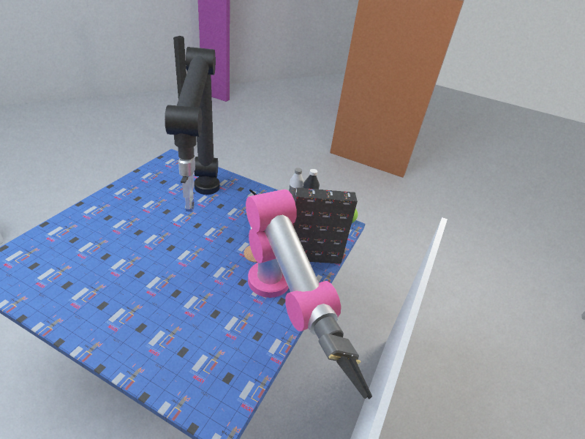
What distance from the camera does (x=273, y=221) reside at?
1.11 meters

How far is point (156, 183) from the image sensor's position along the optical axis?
66.73 inches

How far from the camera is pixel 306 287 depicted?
106.3 cm

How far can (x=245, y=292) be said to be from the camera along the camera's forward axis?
4.185 feet

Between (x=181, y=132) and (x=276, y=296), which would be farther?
(x=276, y=296)

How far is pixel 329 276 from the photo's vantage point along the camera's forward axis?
137.0cm

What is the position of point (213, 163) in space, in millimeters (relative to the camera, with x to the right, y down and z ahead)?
(-330, -232, 1603)

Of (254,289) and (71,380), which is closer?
(254,289)

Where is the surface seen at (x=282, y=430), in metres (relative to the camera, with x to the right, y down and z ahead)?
(-0.041, 0.866, 1.583)

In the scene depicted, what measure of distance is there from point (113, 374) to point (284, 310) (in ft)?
1.68

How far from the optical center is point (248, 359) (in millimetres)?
1090

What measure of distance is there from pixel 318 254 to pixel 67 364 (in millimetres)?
1240

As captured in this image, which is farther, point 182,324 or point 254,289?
point 254,289

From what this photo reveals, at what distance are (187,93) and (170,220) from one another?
54.9cm

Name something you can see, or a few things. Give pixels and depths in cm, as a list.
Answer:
- box [324, 222]: 130.0 cm

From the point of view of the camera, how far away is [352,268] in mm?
2355

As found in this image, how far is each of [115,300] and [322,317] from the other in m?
0.65

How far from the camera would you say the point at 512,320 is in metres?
2.17
